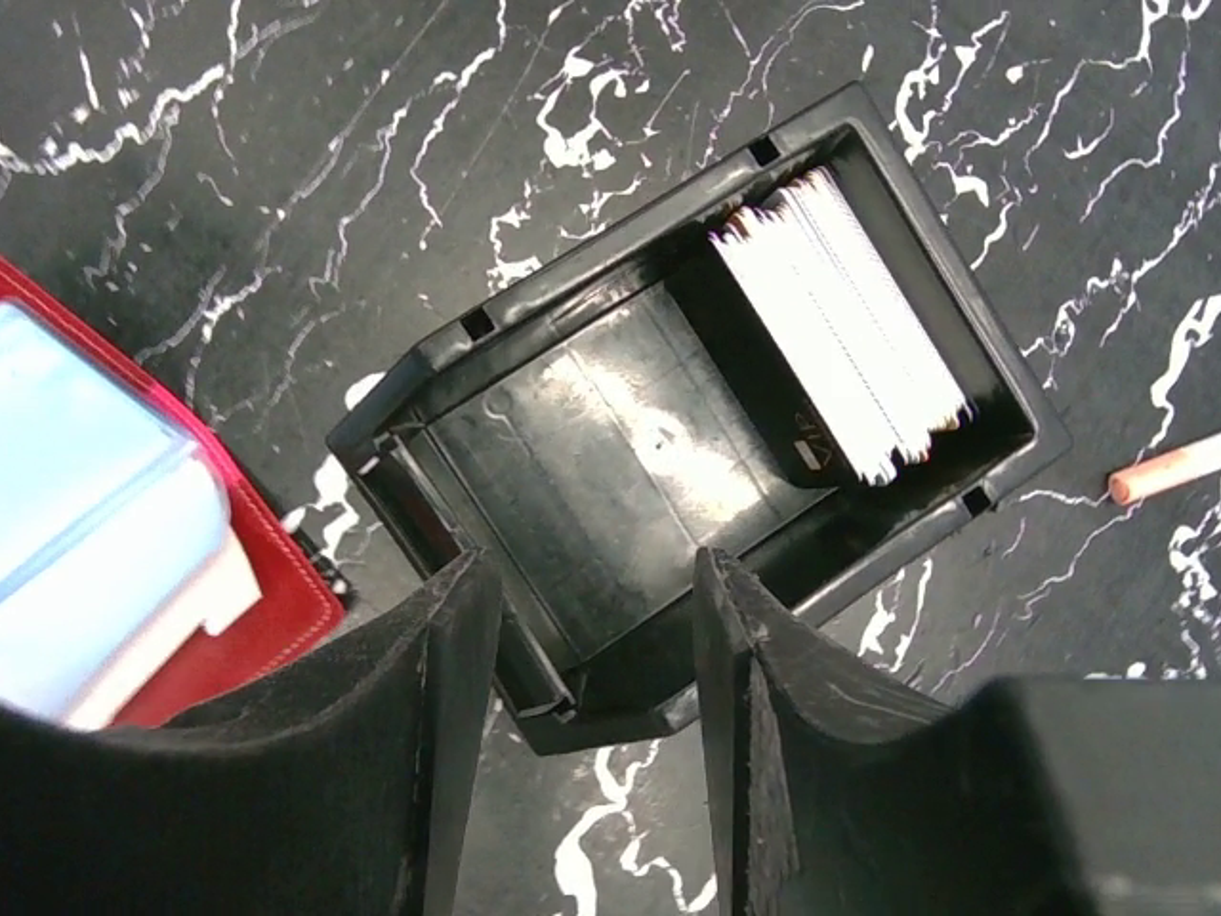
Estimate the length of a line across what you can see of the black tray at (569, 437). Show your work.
Physical span ≈ 11.8 cm
Opposite edges: (580, 244), (829, 617)
Span in the image = √((829 - 580)² + (617 - 244)²) = 448 px
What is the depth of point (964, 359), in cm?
24.0
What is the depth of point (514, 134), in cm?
28.8
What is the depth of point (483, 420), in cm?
28.6
